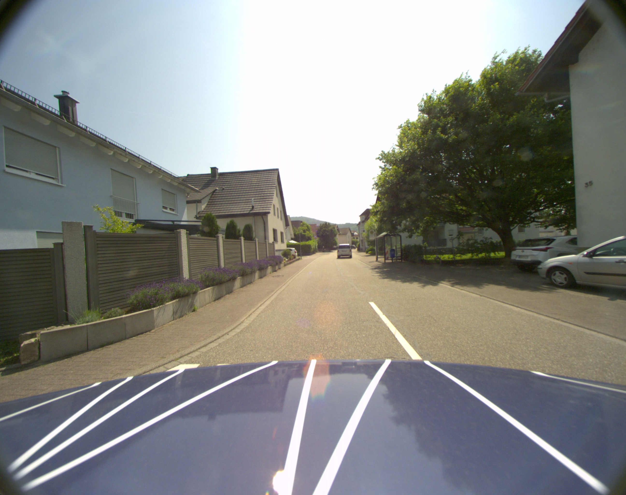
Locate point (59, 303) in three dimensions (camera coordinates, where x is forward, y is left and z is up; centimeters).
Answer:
(390, 452, -94)

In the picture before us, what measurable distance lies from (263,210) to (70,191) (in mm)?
11329

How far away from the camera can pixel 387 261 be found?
19.9m

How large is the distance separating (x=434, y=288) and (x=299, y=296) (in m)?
5.01

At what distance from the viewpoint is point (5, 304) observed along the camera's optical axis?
3670mm

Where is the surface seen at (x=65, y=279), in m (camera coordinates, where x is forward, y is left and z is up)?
(3.94, 4.46, -0.52)

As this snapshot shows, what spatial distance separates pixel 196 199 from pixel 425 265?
1871cm

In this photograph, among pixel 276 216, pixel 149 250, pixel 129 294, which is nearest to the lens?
pixel 129 294

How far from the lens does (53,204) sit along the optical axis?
23.9ft

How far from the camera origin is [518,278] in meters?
8.94

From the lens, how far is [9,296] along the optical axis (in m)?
3.69

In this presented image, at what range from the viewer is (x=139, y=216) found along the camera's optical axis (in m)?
10.9

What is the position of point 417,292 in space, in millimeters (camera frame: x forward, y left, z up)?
(7659, -3611, -1485)

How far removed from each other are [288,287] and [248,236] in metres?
5.10

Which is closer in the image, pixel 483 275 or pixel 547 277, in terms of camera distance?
pixel 547 277

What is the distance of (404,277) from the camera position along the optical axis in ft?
36.0

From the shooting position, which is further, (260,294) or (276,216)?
(276,216)

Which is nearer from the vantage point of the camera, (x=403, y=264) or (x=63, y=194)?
(x=63, y=194)

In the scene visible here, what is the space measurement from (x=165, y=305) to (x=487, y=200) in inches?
598

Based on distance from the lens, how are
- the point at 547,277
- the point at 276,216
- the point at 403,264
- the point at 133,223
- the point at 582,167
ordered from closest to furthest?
the point at 547,277
the point at 582,167
the point at 133,223
the point at 403,264
the point at 276,216

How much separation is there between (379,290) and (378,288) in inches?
15.6

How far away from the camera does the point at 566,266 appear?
5935mm

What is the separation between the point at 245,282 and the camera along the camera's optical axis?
363 inches
